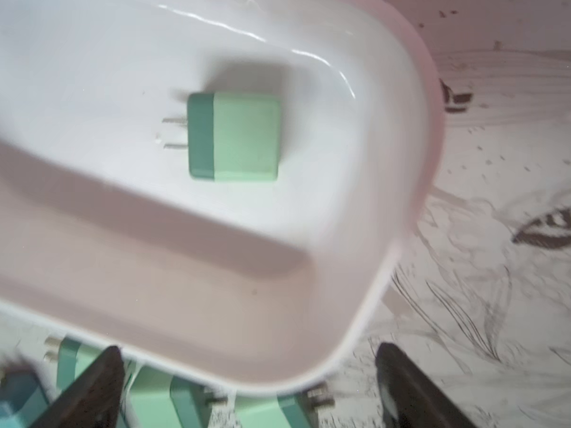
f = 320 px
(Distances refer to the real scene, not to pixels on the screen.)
The vector from the spot at <500, 332> to the spot at <285, 23> has a length of 21.7 centimeters.
The camera is separated from the spot at <285, 23> by 16.0 centimeters.
Checking the spot at <81, 28> against the spot at <500, 332>, the one with less depth is the spot at <81, 28>.
The z-distance from the camera to the spot at <73, 85> is 16.8 centimeters.
